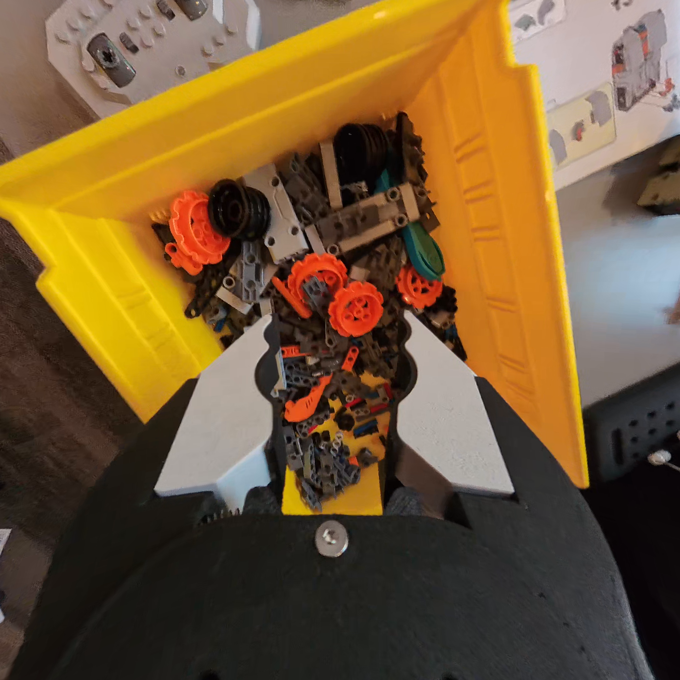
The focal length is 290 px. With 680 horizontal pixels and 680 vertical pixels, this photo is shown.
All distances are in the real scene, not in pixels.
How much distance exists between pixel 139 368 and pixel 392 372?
0.598 feet

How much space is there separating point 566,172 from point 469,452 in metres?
0.270

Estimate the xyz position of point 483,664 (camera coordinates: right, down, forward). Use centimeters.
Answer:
(1.9, 4.3, 3.8)

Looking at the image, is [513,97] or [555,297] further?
[555,297]

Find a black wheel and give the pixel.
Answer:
(239, 211)

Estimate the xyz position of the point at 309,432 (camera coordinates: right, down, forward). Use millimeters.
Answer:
(-27, 84, 258)

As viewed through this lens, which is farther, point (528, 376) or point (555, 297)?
point (528, 376)

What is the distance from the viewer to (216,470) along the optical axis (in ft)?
0.214

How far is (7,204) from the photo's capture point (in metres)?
0.106

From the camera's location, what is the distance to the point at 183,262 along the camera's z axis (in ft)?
0.572

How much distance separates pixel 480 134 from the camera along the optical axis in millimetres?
146

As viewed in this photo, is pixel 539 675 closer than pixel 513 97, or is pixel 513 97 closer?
pixel 539 675

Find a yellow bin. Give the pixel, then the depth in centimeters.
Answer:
[228, 121], 12.0 centimeters

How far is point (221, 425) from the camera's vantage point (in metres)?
0.076

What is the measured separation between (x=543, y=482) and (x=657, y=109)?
31.5cm

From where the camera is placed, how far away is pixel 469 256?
19.3cm

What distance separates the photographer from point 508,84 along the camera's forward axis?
0.404 feet

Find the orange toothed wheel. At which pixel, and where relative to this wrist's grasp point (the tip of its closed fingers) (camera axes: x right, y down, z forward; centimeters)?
[355,309], offset (1.1, -0.6, 4.0)

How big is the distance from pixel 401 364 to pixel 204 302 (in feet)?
0.474

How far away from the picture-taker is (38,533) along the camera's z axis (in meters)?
1.045
